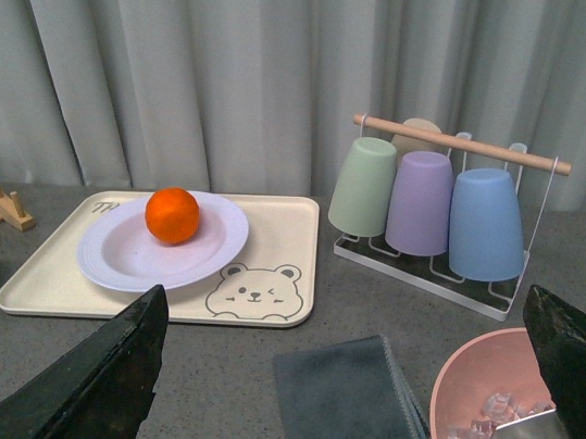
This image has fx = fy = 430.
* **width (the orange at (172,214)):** 7.1 cm
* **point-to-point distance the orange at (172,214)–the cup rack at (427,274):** 34.3 cm
